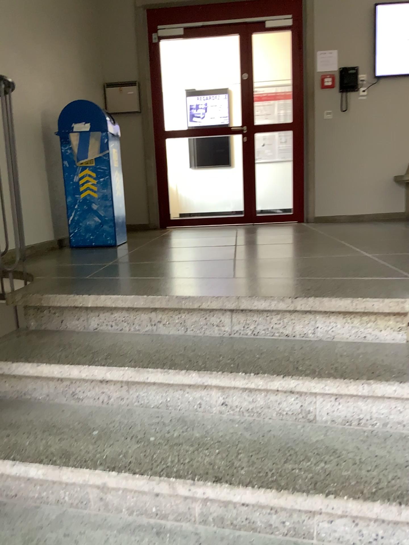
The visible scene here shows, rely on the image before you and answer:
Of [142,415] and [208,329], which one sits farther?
[208,329]

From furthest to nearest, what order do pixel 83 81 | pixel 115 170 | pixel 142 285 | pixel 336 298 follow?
1. pixel 83 81
2. pixel 115 170
3. pixel 142 285
4. pixel 336 298

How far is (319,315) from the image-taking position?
163 cm

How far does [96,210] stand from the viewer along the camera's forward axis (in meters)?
3.47

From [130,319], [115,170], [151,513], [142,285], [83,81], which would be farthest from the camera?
[83,81]

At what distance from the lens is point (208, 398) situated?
4.82ft

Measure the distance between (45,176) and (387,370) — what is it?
114 inches

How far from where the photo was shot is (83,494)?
1.28m

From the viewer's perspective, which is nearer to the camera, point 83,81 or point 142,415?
point 142,415

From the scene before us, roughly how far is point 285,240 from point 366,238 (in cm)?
57

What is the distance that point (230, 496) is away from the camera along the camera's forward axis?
44.3 inches

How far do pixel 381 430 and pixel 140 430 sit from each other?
0.71m

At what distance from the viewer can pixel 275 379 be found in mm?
1399

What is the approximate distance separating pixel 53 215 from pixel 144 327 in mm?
2070

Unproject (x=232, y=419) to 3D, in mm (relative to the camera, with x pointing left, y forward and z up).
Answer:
(-88, 1400, -473)

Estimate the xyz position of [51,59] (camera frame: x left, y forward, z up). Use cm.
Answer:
(121, 359, 164)

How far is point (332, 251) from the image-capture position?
2.66m

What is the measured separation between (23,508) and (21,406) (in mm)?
369

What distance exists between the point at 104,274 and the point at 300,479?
1467 millimetres

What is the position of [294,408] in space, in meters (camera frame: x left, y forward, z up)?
(-0.28, 1.38, -0.43)

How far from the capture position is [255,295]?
5.59ft

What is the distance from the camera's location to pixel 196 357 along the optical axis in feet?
5.06
